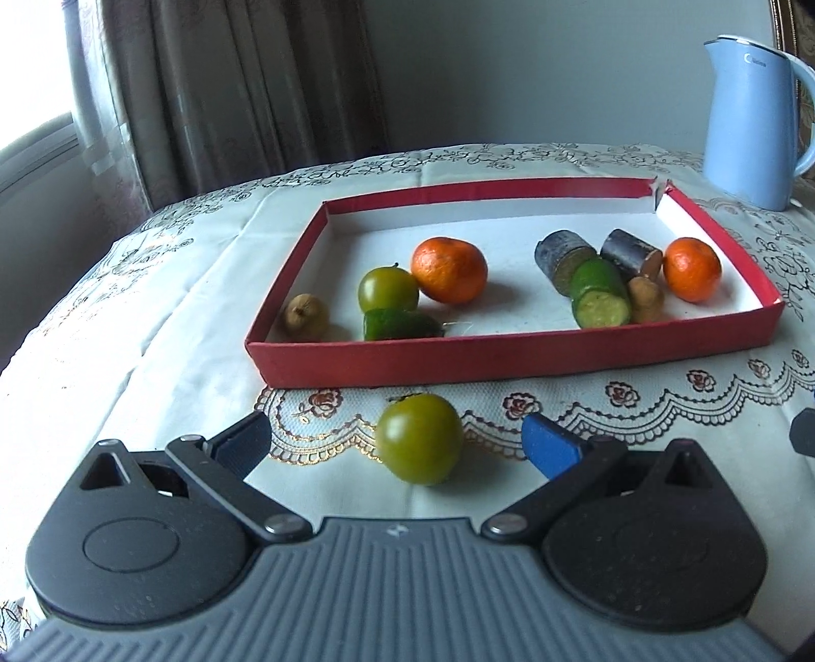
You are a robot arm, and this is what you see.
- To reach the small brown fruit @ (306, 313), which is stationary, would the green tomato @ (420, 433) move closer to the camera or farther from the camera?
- farther
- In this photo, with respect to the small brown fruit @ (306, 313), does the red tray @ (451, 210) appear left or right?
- right
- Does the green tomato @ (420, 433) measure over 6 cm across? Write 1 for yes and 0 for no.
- 0
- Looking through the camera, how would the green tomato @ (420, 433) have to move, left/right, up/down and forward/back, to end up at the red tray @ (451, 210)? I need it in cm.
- right by 3.8 cm; up by 13.6 cm; forward by 18.0 cm
